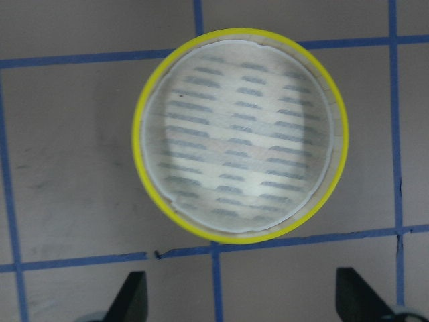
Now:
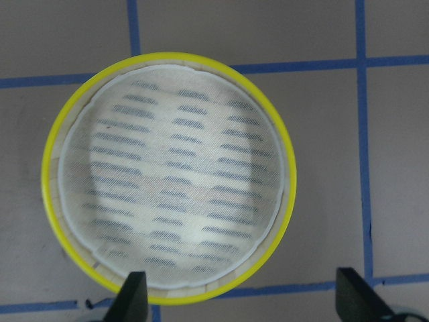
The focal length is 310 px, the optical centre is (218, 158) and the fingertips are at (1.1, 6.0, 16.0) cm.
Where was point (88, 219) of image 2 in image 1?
[163, 176]
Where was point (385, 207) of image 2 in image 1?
[412, 166]
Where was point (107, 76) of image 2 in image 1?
[186, 49]
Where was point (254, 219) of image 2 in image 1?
[306, 175]
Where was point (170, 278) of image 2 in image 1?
[236, 225]
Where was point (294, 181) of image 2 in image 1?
[346, 137]
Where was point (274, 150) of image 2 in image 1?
[324, 114]
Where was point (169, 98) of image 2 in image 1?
[233, 70]
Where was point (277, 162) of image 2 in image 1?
[327, 124]
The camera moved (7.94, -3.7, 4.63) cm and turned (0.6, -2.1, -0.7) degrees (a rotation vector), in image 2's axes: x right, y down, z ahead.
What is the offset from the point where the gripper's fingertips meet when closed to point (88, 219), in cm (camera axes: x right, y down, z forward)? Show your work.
Same point in image 1: (163, 176)
Lens distortion: small
With the camera's turn undone = (163, 176) rotated by (-0.6, 2.1, 0.7) degrees = (174, 179)
Parallax in x = 174 - 88 = 86 px
Pixels from centre = 174 - 218 = -44 px
Depth = (focal length × move right - pixels from centre × move ahead) / parallax = (310 × 7.94 - (-44) × 4.63) / 86 = (2461.4 - (-203.72)) / 86 = 2665.12 / 86 = 31.0 cm
Right of the camera = (x - centre x) × depth / focal length = (88 - 218) × 31.0 / 310 = -13.0 cm
Down from the camera = (y - centre y) × depth / focal length = (219 - 158) × 31.0 / 310 = 6.1 cm
Offset = (right, down, depth) - fingertips = (-13.0, 6.1, 31.0) - (1.1, 6.0, 16.0) = (-14.1, 0.1, 15.0) cm
Is that point where the fingertips would close? no
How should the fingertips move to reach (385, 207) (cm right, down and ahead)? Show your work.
Same point in image 1: (412, 166)
Lens distortion: small
With the camera's turn undone = (412, 166) rotated by (-0.6, 2.1, 0.7) degrees = (428, 172)
Parallax in x = 428 - 385 = 43 px
Pixels from centre = 428 - 218 = 210 px
Depth = (focal length × move right - pixels from centre × move ahead) / parallax = (310 × 7.94 - 210 × 4.63) / 43 = (2461.4 - 972.3) / 43 = 1489.1 / 43 = 34.6 cm
Right of the camera = (x - centre x) × depth / focal length = (385 - 218) × 34.6 / 310 = 18.6 cm
Down from the camera = (y - centre y) × depth / focal length = (207 - 158) × 34.6 / 310 = 5.5 cm
Offset = (right, down, depth) - fingertips = (18.6, 5.5, 34.6) - (1.1, 6.0, 16.0) = (17.5, -0.5, 18.6) cm
Is that point where the fingertips would close? no
